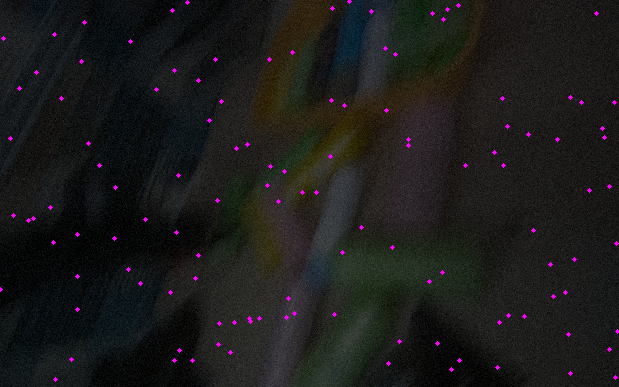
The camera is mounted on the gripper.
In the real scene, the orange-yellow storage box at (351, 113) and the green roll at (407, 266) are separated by 7.0 in, point to point.
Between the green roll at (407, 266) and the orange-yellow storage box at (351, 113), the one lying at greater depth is the orange-yellow storage box.
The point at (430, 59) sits 10.1 in from the camera.
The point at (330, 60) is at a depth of 14.2 in.
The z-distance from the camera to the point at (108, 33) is 23.5 in.
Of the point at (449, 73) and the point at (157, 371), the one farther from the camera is the point at (449, 73).
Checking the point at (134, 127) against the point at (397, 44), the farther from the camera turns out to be the point at (134, 127).
